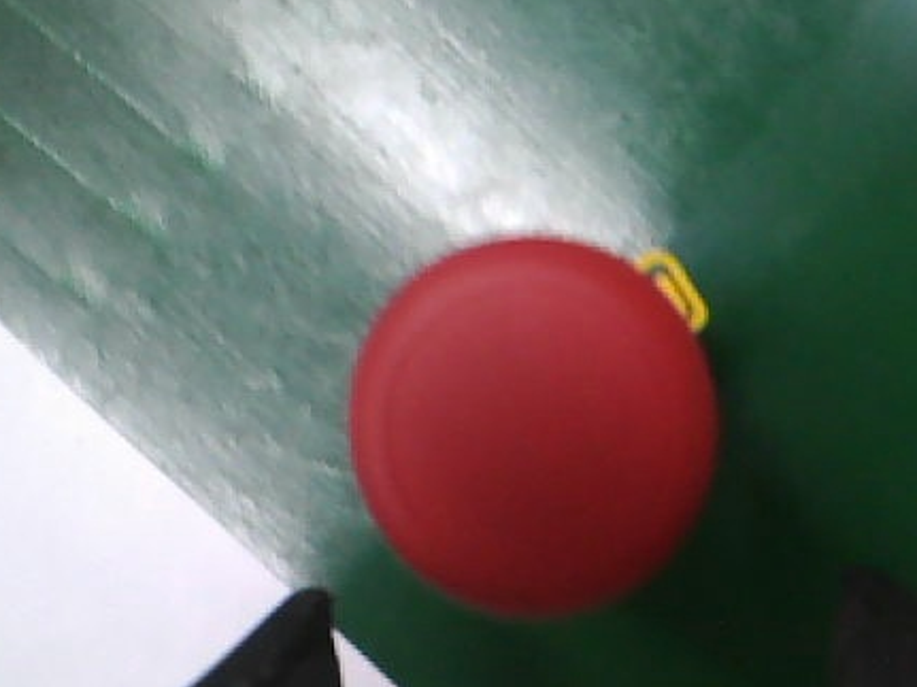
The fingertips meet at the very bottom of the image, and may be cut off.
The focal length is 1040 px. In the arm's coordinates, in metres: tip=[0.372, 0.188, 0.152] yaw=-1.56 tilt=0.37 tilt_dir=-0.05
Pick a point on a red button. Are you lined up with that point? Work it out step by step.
Red button: at (532, 394)
Spot straight below the gripper: (590, 566)
Error right in the picture ≈ -0.008 m
Error up in the picture ≈ 0.030 m
Picture right, in the arm's axes = (cos(yaw), sin(yaw)) = (cos(-1.56), sin(-1.56)) = (0.011, -1.000)
Picture up, in the arm's axes = (-sin(yaw), cos(yaw)) = (1.000, 0.011)
Move = error right × picture right + error up × picture up = -0.008 × (0.011, -1.000) + 0.030 × (1.000, 0.011) = (0.030, 0.008) m
Goal = tip + move = (0.372, 0.188) + (0.030, 0.008) = (0.402, 0.196) m
Distance to move = √(0.030² + 0.008²) = 0.031 m
Lined up (within 0.02 m)? 0.031 ≥ 0.02, so no
